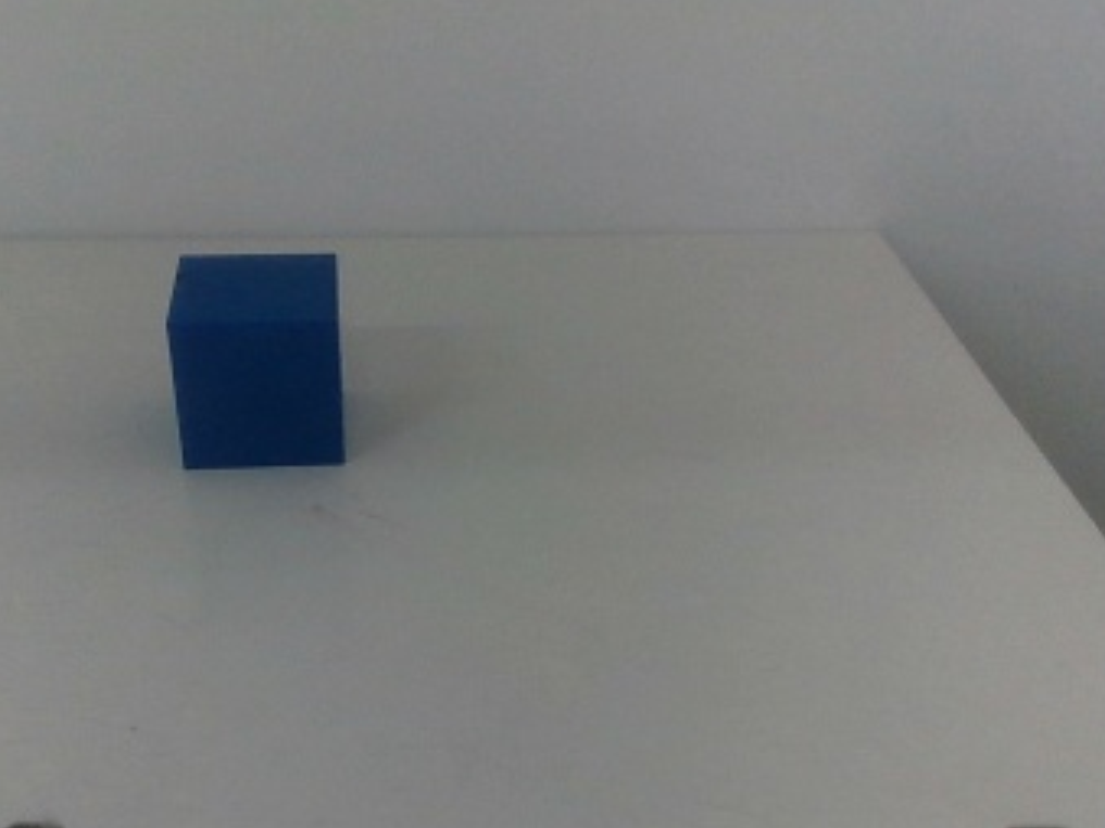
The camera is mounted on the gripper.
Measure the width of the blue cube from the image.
Approx. 5.0 centimetres

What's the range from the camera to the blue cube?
Approx. 45.2 centimetres

